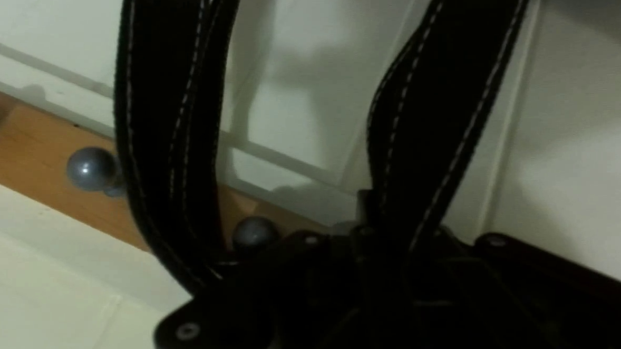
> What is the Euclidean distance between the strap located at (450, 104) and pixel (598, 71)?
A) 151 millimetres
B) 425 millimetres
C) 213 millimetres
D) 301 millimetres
C
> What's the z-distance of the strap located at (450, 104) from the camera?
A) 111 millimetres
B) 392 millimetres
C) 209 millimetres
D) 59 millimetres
A
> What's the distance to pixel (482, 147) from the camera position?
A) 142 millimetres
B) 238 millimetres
B
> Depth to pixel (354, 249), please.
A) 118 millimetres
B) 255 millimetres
A
